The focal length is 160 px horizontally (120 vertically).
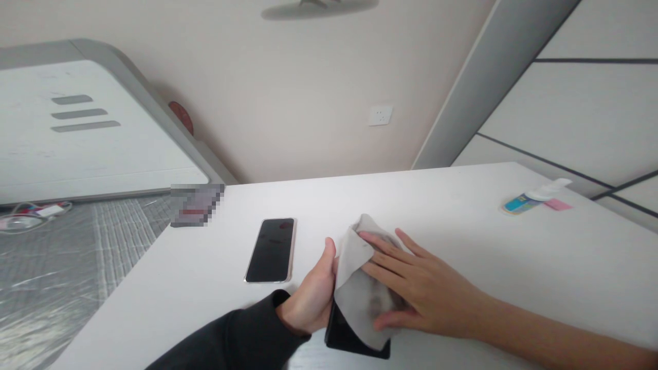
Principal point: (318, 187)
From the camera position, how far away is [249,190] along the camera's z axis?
460mm

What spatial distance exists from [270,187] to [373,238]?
322mm

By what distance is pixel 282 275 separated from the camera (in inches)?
10.16

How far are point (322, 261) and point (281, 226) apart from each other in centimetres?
15.0

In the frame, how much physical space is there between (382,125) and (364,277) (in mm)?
770

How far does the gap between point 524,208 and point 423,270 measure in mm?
273

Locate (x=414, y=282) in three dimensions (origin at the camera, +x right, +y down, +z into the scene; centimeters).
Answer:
(10.8, 14.3, 18.4)

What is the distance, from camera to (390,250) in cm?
21.7

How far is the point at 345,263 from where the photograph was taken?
204mm

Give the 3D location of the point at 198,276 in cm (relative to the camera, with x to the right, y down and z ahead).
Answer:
(-19.6, 19.3, 26.6)

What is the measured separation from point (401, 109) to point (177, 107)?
2.808 feet

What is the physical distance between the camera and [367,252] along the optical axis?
21.2cm

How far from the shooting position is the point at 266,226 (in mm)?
337

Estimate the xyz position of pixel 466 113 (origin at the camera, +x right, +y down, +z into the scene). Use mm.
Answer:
(533, -353, 587)

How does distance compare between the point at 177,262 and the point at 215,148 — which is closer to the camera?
the point at 177,262

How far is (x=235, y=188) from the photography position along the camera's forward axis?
0.471m

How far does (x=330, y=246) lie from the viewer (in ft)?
0.728

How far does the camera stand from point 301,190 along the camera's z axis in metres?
0.435

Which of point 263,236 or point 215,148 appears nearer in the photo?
point 263,236

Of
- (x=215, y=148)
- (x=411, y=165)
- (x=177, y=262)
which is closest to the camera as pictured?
(x=177, y=262)

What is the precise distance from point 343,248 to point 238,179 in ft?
2.640

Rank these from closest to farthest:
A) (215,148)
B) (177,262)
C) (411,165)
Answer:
(177,262)
(215,148)
(411,165)

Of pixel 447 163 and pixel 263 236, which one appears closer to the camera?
pixel 263 236
